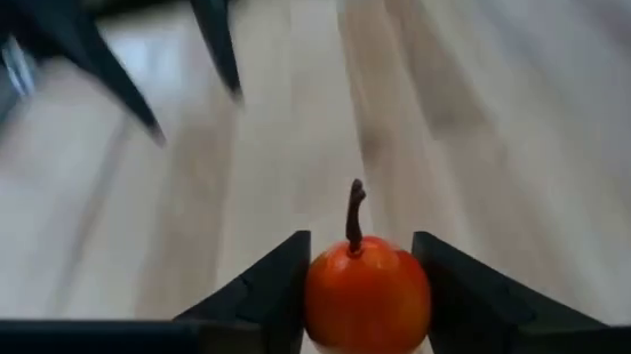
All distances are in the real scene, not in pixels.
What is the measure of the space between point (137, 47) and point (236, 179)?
0.787 feet

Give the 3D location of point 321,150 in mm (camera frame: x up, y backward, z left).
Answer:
(17, -233, -4)

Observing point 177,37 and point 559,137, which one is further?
point 177,37

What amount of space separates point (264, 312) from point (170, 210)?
0.188m

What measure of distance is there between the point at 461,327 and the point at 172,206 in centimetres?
19.9

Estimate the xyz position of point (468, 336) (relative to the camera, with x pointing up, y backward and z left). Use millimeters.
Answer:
(-31, -70, -30)

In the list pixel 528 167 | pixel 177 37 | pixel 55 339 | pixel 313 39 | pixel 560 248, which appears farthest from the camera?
pixel 177 37

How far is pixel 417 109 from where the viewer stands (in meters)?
0.235

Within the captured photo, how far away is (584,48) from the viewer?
0.233 meters

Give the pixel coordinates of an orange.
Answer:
(368,299)

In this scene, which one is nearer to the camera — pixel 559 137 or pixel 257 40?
pixel 559 137

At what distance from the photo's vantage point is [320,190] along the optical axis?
8.38 inches

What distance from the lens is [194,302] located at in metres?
0.188

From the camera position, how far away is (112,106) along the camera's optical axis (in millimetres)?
325

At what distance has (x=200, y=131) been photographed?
274mm

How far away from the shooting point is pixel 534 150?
195mm

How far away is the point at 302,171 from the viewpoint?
0.739ft

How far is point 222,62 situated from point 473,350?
5.15 inches
